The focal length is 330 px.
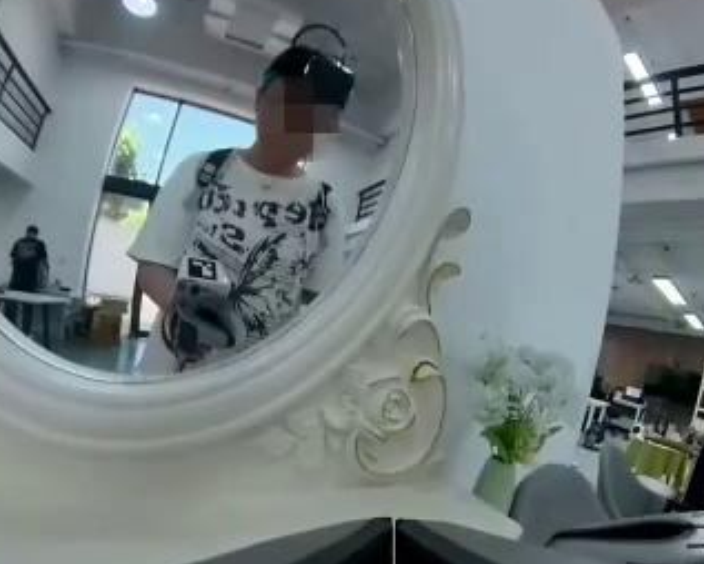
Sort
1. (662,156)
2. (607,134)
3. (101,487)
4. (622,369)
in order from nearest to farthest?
(101,487), (607,134), (662,156), (622,369)

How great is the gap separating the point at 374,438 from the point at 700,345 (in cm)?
517.6

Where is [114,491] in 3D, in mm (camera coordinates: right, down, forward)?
(-205, 161, 217)

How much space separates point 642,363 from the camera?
3.41 meters

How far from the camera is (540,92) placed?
51.1 cm

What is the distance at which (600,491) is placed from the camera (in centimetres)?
71.3

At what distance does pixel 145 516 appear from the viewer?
8.64 inches

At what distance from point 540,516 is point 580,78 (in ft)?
3.13

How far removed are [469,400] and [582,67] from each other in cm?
77.5

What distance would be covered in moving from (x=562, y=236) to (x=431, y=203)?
37.4 centimetres

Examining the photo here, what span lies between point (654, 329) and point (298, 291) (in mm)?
5132

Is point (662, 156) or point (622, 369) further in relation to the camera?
point (622, 369)

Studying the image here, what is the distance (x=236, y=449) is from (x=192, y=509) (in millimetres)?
69

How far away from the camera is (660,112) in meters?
2.13

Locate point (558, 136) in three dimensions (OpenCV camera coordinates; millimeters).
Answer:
(363, -283, 544)

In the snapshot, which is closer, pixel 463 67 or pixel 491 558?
pixel 491 558

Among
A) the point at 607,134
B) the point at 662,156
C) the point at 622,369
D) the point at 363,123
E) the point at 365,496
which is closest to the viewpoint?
the point at 365,496

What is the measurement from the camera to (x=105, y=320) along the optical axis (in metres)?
0.26

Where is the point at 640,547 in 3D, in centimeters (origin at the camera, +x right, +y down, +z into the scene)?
(15.6, 13.7, 10.4)

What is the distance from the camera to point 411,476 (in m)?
0.34

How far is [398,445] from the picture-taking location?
33.0 centimetres

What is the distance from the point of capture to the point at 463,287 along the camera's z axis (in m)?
0.41

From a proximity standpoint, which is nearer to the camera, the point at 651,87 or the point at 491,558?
the point at 491,558
